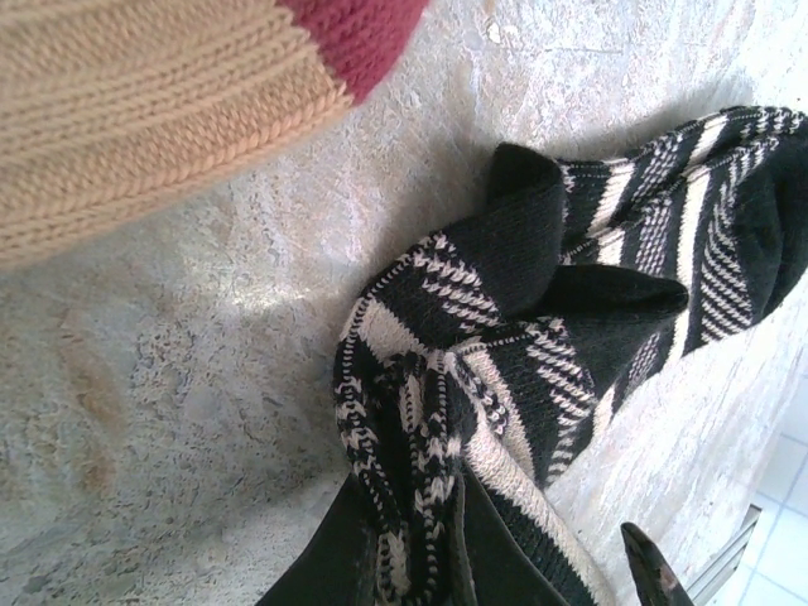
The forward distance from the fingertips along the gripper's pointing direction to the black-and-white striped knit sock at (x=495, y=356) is 1.7 cm.
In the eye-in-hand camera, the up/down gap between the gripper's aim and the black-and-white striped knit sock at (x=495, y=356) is 1.6 cm up.
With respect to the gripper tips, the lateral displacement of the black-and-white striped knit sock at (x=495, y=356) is 1.8 cm right.
